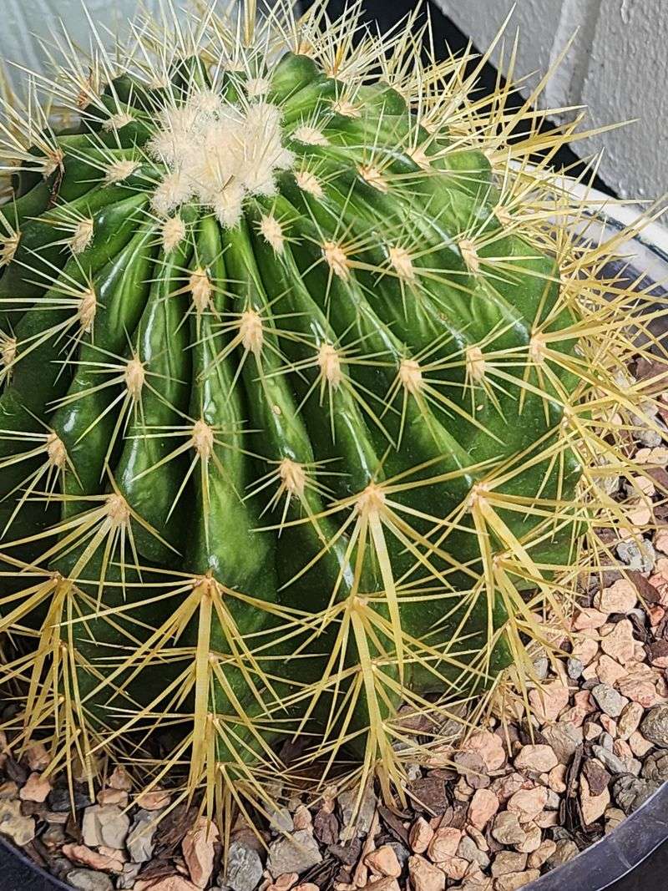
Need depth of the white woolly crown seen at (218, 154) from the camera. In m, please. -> 0.604 meters
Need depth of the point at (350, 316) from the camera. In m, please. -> 0.579 meters
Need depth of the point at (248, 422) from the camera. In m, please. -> 0.580 meters
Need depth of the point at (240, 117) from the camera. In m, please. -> 0.629 meters
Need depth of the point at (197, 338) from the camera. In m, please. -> 0.575 meters
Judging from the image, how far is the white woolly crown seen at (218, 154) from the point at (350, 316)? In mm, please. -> 88 millimeters
